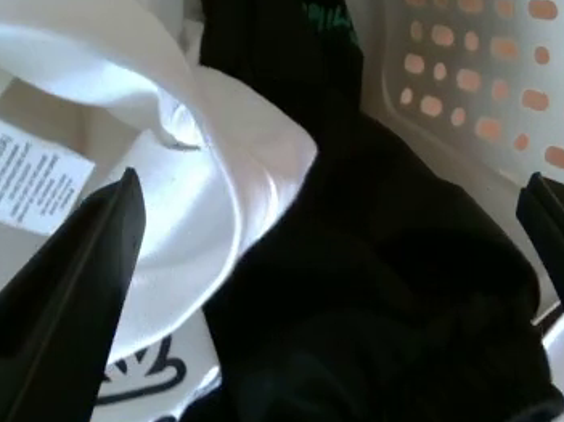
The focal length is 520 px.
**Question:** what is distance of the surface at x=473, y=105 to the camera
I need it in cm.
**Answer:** 44.2 centimeters.

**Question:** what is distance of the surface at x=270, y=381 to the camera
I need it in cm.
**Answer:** 22.1 centimeters.

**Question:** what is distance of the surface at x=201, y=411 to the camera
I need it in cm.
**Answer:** 23.8 centimeters.

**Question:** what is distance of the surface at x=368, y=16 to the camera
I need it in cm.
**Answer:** 50.1 centimeters.

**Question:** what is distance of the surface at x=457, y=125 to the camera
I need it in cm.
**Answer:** 45.4 centimeters.

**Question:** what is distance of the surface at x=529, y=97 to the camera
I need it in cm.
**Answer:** 39.7 centimeters.

